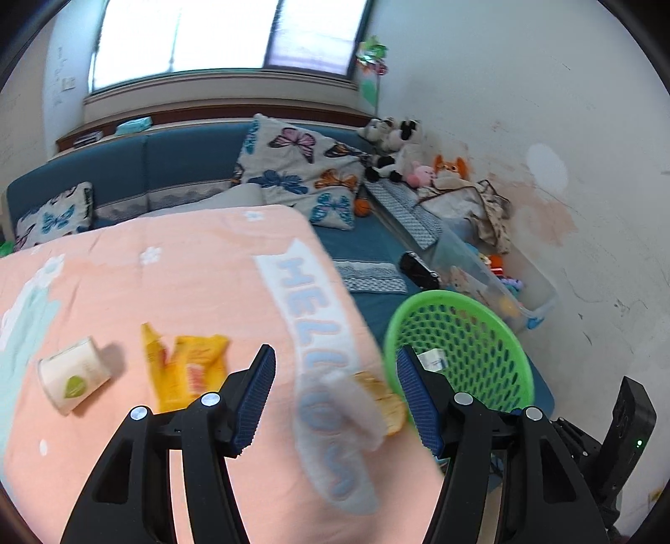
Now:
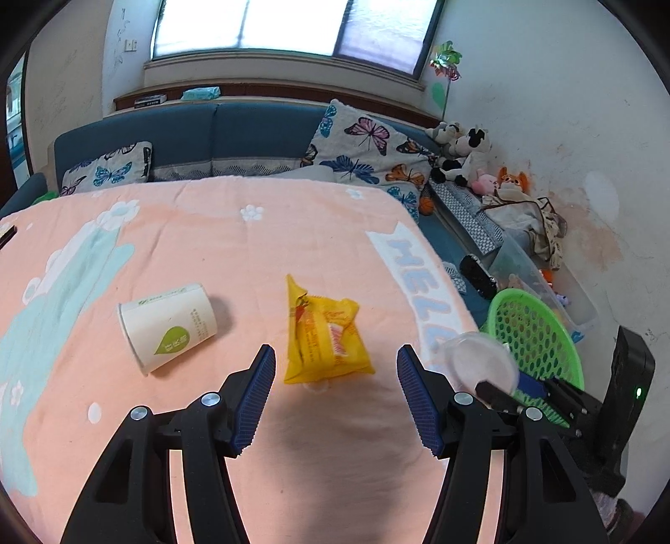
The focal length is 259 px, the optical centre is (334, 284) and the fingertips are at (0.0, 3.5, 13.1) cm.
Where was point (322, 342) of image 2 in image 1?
[181, 382]
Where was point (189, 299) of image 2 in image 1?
[80, 352]
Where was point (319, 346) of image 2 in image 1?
[178, 386]
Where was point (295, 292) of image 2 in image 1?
[146, 339]
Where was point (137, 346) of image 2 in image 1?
[53, 393]
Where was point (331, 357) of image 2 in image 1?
[186, 396]
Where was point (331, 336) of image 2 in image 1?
[188, 376]
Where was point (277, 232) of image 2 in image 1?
[168, 272]
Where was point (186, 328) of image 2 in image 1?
[82, 376]
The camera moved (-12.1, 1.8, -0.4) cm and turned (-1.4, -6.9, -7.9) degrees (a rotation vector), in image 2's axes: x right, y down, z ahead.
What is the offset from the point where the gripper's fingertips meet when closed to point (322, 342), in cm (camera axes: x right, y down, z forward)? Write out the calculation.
Match in image 1: (181, 382)
Lens distortion: too large to triangulate
Depth ≈ 22.5 cm
Right of the camera ≈ -1.0 cm
Down from the camera ≈ 5.2 cm
From the fingertips = (right, down, depth) - fingertips = (-1.0, 5.2, 22.5) - (0.0, 3.5, 13.1) = (-1.0, 1.7, 9.4) cm
If I closed now, would that point be between the fingertips? no
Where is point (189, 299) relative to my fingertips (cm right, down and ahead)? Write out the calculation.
Match in image 1: (80, 352)
Lens distortion: too large to triangulate
Depth ≈ 19.4 cm
Right of the camera ≈ -12.2 cm
Down from the camera ≈ 1.2 cm
From the fingertips = (right, down, depth) - fingertips = (-12.2, 1.2, 19.4) - (0.0, 3.5, 13.1) = (-12.2, -2.3, 6.3) cm
If I closed now, would that point be between the fingertips? no
